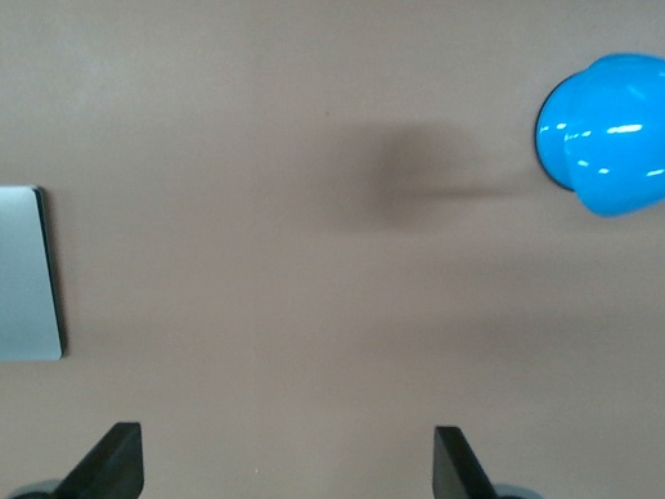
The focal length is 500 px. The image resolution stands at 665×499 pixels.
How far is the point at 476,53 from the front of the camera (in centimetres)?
55.6

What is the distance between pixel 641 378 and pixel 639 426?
0.070 m

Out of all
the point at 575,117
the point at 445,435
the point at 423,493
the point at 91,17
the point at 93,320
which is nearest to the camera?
the point at 445,435

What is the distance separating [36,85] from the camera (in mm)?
541

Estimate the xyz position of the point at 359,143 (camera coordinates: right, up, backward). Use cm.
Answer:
(3.1, 12.1, -57.1)

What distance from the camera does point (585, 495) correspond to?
68.3cm

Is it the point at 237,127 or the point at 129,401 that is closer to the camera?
the point at 237,127

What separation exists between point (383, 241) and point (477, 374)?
21.5 centimetres

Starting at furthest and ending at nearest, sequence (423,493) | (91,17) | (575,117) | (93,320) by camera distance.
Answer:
(423,493) > (93,320) > (91,17) > (575,117)

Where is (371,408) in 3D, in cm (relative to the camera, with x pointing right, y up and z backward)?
(5.0, -20.5, -64.0)

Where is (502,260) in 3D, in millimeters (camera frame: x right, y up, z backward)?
(206, -13, -608)

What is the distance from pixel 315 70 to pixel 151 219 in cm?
25.4

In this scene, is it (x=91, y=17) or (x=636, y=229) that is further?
(x=636, y=229)

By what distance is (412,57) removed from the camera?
554mm

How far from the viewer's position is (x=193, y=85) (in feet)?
1.800

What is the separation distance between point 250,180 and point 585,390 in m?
0.507

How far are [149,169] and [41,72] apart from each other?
6.00 inches

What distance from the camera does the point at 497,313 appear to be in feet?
2.037

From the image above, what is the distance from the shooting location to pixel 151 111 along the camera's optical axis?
552 mm

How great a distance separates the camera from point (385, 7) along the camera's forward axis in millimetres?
542

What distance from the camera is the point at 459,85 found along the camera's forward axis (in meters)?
0.563

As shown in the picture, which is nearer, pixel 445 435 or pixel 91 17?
pixel 445 435

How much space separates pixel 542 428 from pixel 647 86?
0.483 m
